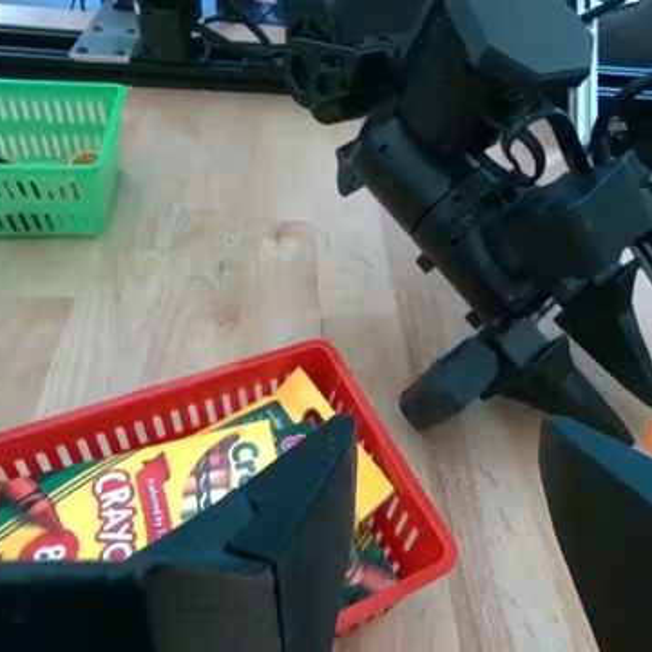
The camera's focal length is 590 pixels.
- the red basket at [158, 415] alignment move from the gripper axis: left 4.2 inches / down 2.2 inches
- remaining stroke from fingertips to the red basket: 4.3 inches
